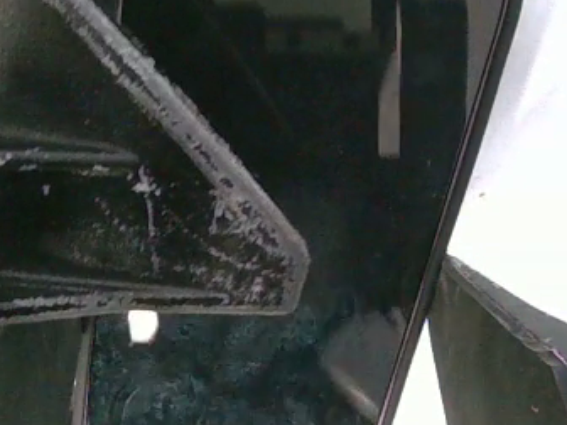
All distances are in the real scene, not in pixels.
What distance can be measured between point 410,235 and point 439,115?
0.026 m

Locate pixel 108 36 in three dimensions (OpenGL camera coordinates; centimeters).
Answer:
(-2.3, 2.4, -8.7)

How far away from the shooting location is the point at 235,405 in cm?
16.1

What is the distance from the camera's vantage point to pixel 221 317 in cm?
15.2

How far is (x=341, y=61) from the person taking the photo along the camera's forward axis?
0.420ft

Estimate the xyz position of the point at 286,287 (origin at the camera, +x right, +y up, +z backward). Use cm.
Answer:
(0.0, -1.2, -10.4)

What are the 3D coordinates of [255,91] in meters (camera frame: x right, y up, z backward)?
(-0.006, 0.024, -0.132)

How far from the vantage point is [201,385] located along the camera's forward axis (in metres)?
0.158

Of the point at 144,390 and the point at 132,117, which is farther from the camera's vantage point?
the point at 144,390

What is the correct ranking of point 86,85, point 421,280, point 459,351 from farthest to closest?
point 421,280, point 459,351, point 86,85

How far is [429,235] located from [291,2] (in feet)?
0.184

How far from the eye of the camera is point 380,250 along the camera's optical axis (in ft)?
0.469

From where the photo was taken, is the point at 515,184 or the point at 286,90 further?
the point at 515,184

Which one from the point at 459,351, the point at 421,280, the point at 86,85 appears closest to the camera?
the point at 86,85

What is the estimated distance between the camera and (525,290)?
16.4 cm

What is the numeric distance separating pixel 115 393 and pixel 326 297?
0.058 m

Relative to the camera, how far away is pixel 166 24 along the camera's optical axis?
0.126 meters

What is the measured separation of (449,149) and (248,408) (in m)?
0.078

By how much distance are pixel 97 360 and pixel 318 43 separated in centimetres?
9.0

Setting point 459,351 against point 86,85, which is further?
point 459,351

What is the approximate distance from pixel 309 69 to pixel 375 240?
3.9 centimetres

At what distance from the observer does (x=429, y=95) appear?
0.425ft

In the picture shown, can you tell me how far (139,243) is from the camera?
0.098 metres
